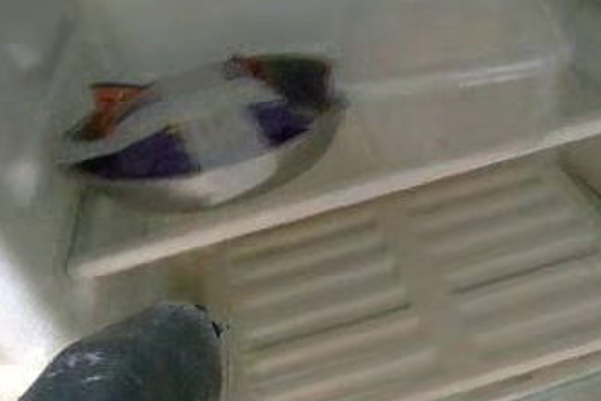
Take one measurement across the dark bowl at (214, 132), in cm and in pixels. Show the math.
True span: about 15.7 cm
Edges: (59, 163), (343, 108)
Span in the image = sqrt((343 - 59)^2 + (163 - 108)^2) = 289 px
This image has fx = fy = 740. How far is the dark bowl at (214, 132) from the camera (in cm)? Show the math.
Depth = focal length * true span / span in the image = 740 * 15.7 / 289 = 40.2 cm
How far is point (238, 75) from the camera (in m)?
0.44
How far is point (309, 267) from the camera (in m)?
0.60
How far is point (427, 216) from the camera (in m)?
0.63
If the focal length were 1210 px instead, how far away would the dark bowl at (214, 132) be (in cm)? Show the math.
Depth = focal length * true span / span in the image = 1210 * 15.7 / 289 = 65.7 cm
